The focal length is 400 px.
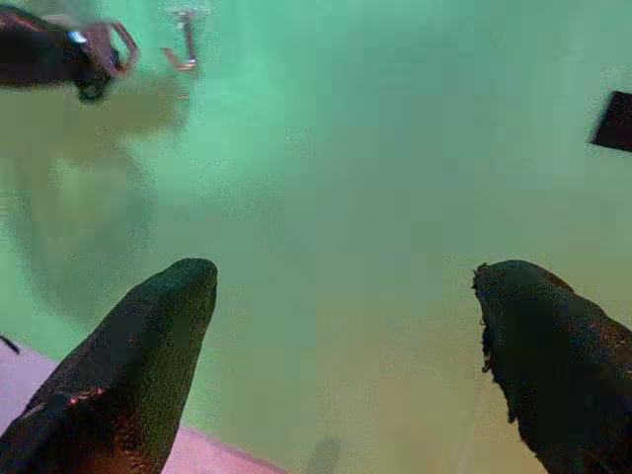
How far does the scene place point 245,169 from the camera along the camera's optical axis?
214 millimetres

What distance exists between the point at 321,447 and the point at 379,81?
255mm

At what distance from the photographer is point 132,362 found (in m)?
0.060

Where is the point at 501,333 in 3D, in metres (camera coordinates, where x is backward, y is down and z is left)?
(-0.089, 0.023, -0.041)

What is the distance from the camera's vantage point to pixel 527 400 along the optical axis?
0.079 metres

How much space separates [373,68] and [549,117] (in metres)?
0.071

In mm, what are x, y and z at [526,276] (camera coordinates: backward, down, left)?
(-89, 10, -47)

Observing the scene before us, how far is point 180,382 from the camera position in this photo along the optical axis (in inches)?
3.08

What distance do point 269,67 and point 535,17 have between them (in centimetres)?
10.9

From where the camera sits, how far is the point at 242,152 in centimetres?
21.0

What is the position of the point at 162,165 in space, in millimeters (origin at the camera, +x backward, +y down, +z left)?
(-235, -39, 91)

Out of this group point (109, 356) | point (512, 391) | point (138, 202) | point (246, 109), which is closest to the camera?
point (109, 356)

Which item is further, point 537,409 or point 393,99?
point 393,99

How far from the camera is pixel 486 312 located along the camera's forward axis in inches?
3.87

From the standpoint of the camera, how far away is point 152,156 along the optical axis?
0.771 ft

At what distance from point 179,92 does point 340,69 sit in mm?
90

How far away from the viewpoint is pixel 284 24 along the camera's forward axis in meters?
0.175

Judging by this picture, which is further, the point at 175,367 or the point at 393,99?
the point at 393,99

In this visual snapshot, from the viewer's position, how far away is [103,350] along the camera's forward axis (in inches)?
2.46

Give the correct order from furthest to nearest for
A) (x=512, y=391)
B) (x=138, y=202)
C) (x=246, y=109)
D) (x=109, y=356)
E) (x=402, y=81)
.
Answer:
(x=138, y=202), (x=246, y=109), (x=402, y=81), (x=512, y=391), (x=109, y=356)

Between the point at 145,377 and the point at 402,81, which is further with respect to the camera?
the point at 402,81

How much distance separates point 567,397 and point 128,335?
0.242ft

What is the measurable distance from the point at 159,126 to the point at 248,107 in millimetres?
60
